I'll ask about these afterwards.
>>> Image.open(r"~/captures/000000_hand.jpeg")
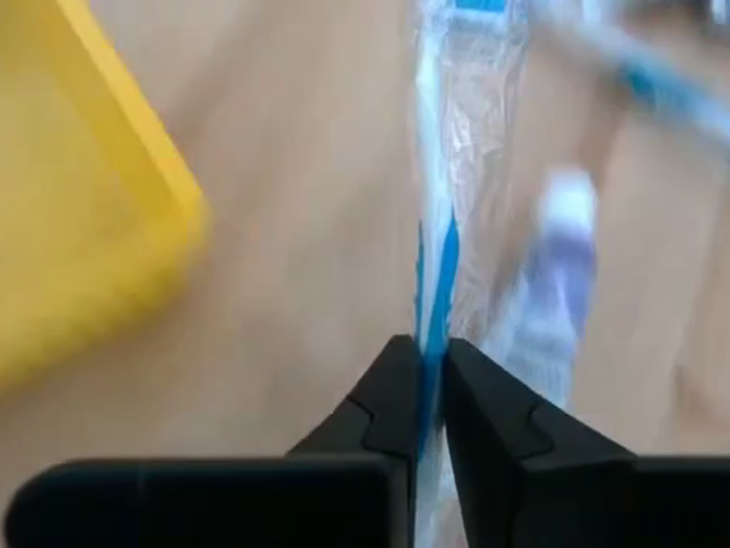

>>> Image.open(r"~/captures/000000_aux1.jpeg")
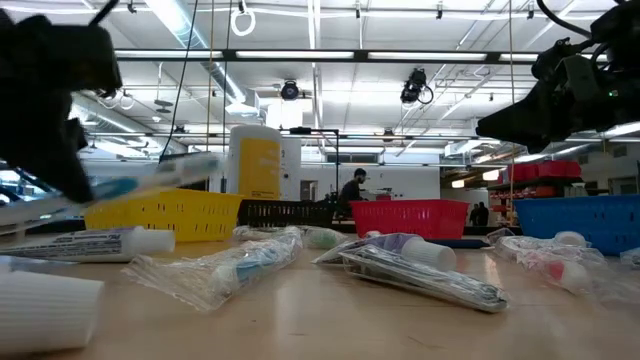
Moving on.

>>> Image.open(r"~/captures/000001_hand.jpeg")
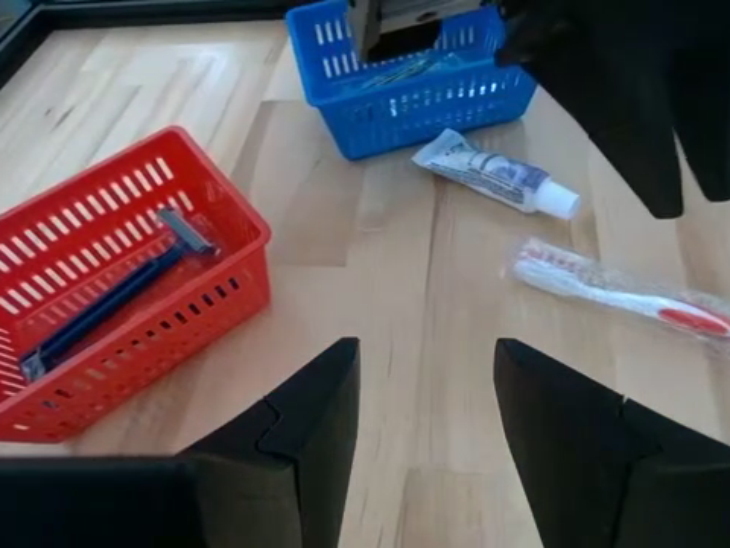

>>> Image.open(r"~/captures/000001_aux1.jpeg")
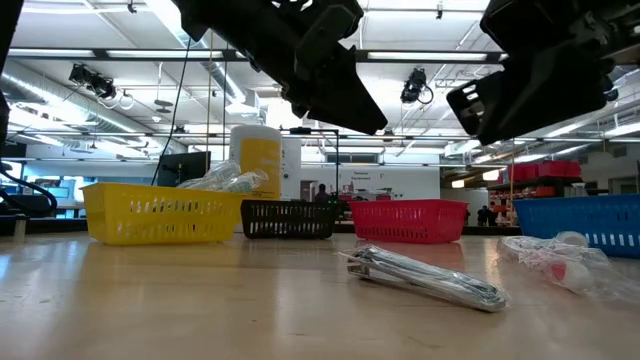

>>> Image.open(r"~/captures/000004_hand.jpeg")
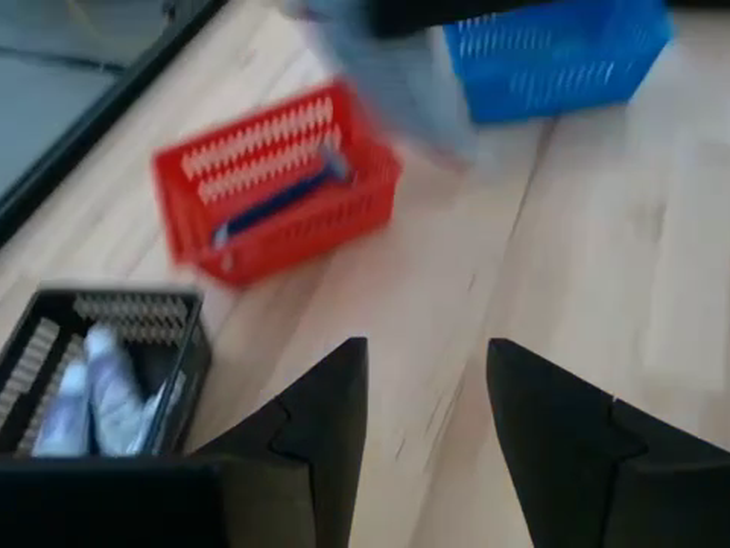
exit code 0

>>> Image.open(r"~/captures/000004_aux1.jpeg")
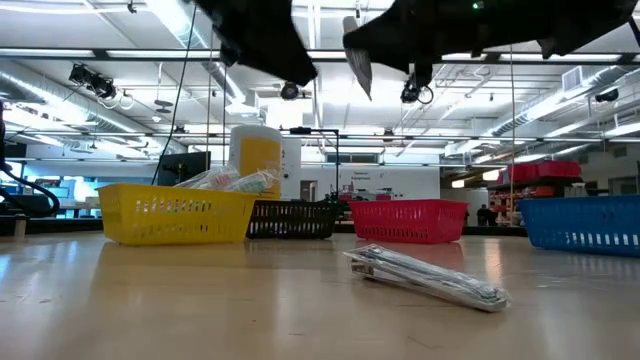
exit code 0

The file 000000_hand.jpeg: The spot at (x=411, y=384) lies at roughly 3 in from the camera.
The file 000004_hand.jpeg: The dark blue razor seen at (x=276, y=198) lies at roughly 15 in from the camera.
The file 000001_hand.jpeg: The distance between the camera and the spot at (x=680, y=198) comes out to 6 in.
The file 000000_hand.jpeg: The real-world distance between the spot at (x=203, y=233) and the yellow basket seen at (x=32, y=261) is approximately 2 in.
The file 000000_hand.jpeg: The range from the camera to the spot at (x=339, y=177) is 6 in.
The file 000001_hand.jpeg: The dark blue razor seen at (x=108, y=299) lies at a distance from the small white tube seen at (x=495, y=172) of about 9 in.
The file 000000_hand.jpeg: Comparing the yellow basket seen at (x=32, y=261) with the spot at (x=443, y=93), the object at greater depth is the spot at (x=443, y=93).
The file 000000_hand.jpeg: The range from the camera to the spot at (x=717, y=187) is 7 in.
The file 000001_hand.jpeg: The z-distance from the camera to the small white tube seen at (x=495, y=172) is 11 in.
